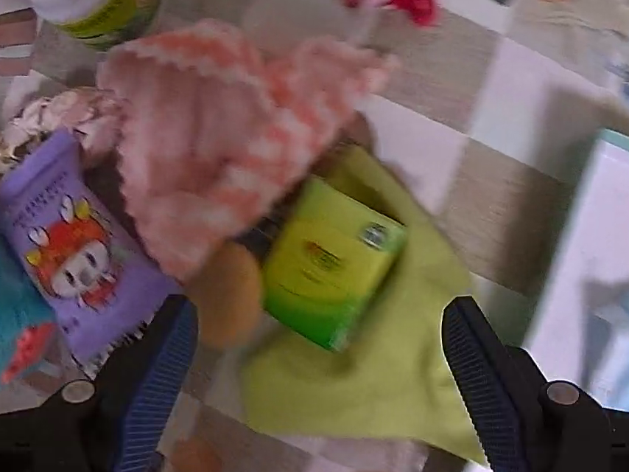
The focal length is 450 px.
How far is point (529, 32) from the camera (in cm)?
22.1
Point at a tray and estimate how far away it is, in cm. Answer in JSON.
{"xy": [588, 252], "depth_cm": 20.6}
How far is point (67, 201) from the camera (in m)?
0.193
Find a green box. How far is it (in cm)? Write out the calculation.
Position in the image: (333, 264)
Endpoints: (290, 330), (362, 202)
Span in the image = √((362 − 290)² + (330 − 202)²) = 147 px
True span ≈ 6.5 cm
Distance = focal length × true span ÷ span in the image = 450 × 6.5 ÷ 147 = 19.9 cm
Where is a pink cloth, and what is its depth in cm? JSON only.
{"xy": [227, 142], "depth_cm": 19.1}
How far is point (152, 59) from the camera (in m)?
0.186
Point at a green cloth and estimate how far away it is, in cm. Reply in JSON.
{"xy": [381, 370], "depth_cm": 19.3}
